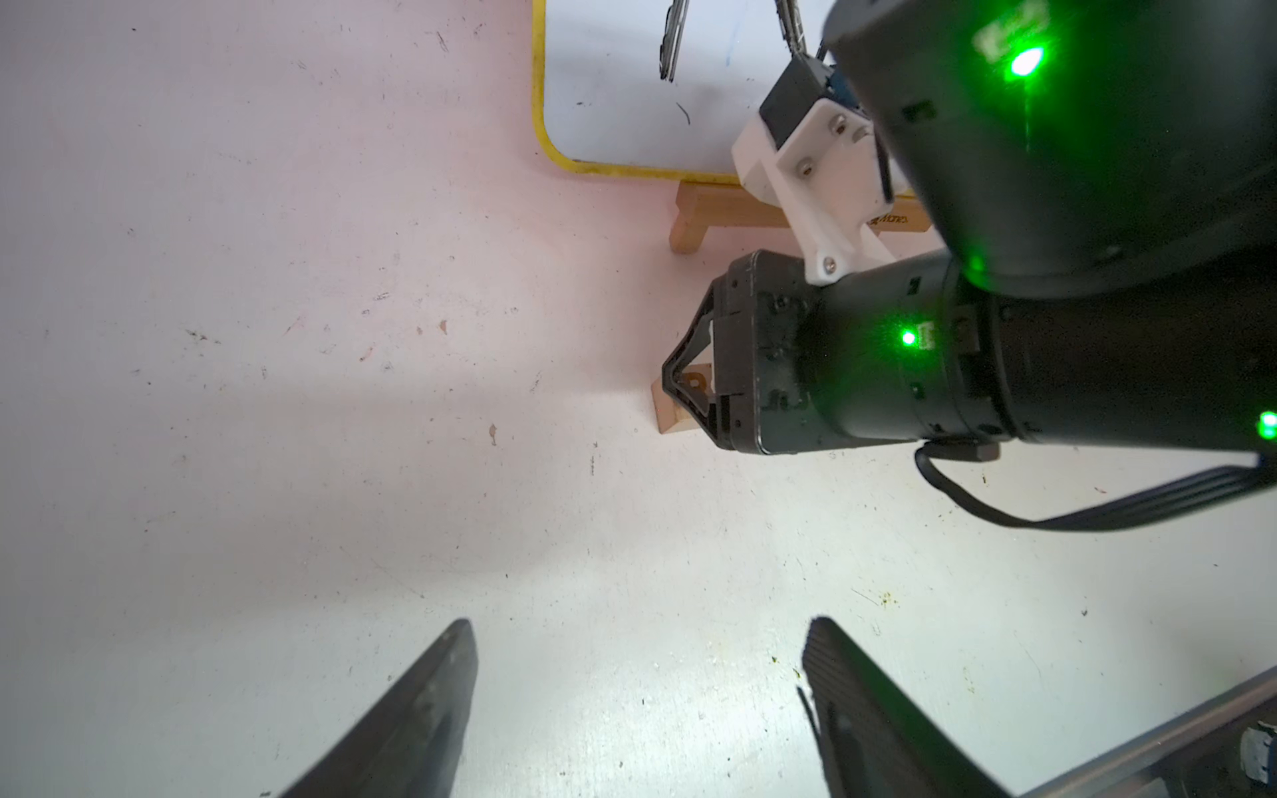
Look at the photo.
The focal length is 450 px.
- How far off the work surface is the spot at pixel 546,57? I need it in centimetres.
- Approx. 9.3 centimetres.
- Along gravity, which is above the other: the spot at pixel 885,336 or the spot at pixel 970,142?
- The spot at pixel 970,142.
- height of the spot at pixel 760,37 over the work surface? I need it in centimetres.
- Approx. 11.0 centimetres.
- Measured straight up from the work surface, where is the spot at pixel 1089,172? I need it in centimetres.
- Approx. 21.1 centimetres.
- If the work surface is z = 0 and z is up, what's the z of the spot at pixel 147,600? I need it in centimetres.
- Approx. 0.0 centimetres.
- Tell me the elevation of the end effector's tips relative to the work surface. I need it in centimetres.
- Approx. 14.3 centimetres.
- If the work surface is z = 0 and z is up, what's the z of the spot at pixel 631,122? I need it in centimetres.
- Approx. 7.3 centimetres.
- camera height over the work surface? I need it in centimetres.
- Approx. 24.5 centimetres.
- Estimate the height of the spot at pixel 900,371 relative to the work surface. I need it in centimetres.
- Approx. 14.2 centimetres.
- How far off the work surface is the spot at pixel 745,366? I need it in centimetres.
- Approx. 11.4 centimetres.
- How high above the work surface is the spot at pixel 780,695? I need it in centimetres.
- Approx. 0.0 centimetres.
